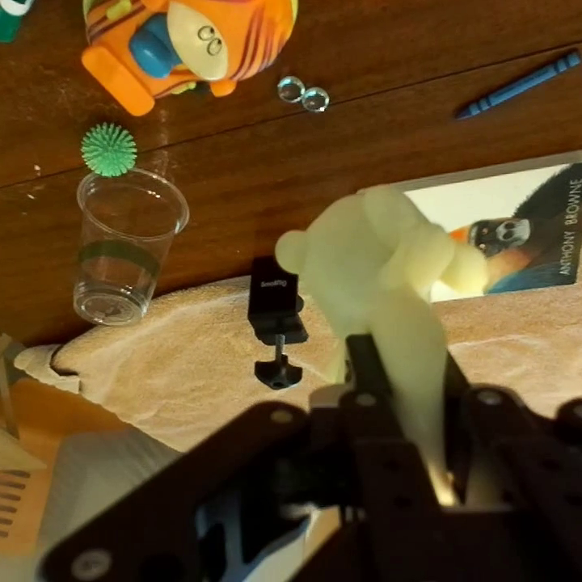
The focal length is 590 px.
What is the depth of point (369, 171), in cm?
46.9
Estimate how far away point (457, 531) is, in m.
0.089
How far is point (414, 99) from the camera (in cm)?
40.8
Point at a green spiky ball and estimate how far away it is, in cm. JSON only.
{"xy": [108, 149], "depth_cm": 42.7}
